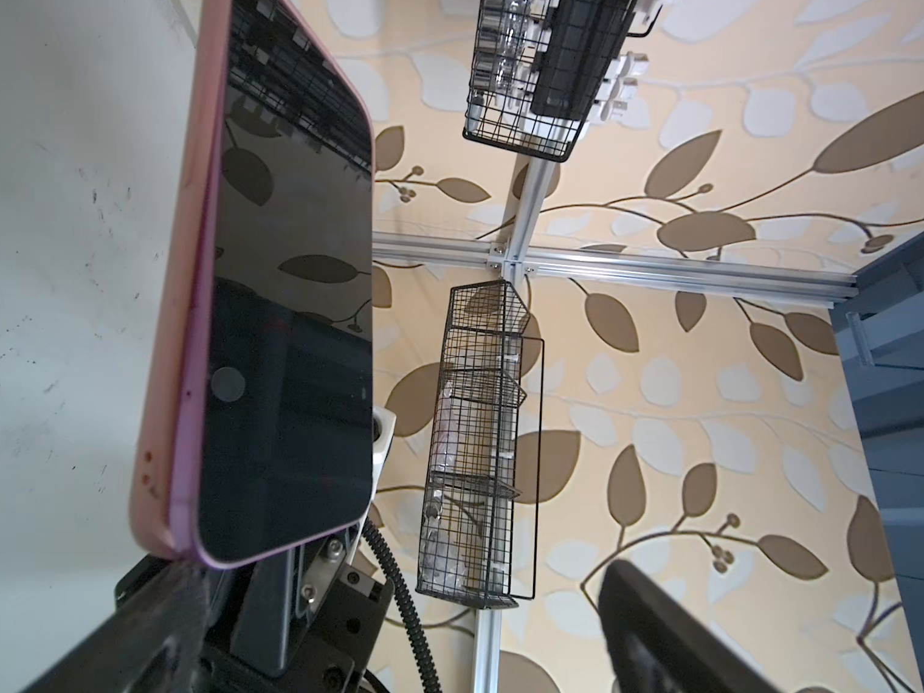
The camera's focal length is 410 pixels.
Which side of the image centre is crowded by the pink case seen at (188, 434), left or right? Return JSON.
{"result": "left"}
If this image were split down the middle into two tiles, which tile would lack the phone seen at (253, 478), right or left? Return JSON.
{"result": "right"}
